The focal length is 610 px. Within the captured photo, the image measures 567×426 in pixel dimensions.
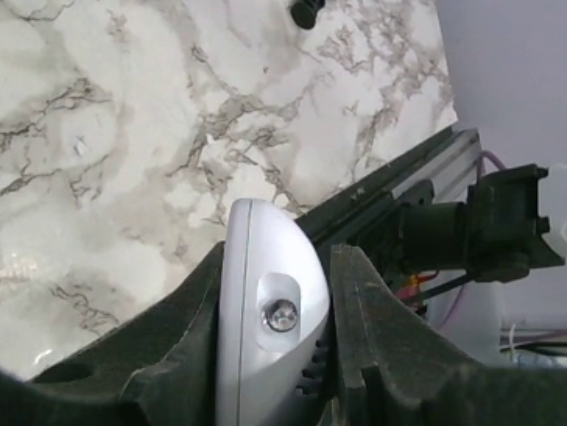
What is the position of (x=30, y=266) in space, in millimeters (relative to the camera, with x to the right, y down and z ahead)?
(-107, 22, 264)

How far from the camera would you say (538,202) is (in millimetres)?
471

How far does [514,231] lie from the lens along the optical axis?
1.559 feet

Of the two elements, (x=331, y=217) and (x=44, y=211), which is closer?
(x=44, y=211)

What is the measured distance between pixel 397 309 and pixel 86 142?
0.227 meters

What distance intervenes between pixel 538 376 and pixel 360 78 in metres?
0.532

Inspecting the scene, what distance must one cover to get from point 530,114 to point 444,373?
29.86 inches

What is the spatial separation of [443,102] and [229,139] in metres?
0.432

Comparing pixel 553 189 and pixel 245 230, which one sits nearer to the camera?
pixel 245 230

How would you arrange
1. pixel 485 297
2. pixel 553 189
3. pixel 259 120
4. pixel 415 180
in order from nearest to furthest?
pixel 259 120, pixel 553 189, pixel 415 180, pixel 485 297

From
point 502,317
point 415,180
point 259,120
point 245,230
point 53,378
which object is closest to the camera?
point 53,378

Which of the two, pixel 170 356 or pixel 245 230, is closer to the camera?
pixel 170 356

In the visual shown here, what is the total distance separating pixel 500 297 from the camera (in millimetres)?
853

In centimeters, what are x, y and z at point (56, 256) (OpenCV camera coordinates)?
(-10.0, 1.9, 27.5)

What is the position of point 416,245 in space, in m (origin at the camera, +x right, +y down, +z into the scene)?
(0.121, 0.029, 0.550)

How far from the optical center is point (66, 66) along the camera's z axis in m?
0.286

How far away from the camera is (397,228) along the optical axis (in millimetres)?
561

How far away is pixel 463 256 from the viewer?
0.524m

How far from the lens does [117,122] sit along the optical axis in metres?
0.309

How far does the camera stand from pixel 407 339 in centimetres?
8.9

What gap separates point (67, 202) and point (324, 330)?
0.687ft

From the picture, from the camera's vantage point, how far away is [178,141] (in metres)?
0.344

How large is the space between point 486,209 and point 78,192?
340 mm
